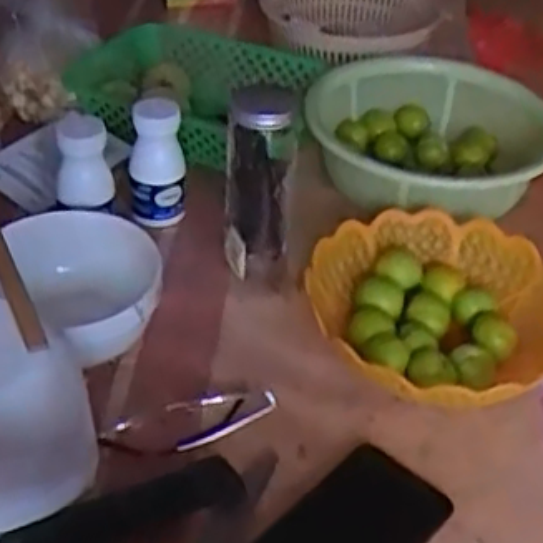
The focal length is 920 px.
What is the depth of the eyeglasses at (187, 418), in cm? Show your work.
Edges: (101, 444), (276, 400)
Real size: about 12.2 cm
Apparent size = sqrt((276 - 101)^2 + (444 - 400)^2) = 180 px
Depth = focal length * real size / apparent size = 920 * 12.2 / 180 = 62.4 cm
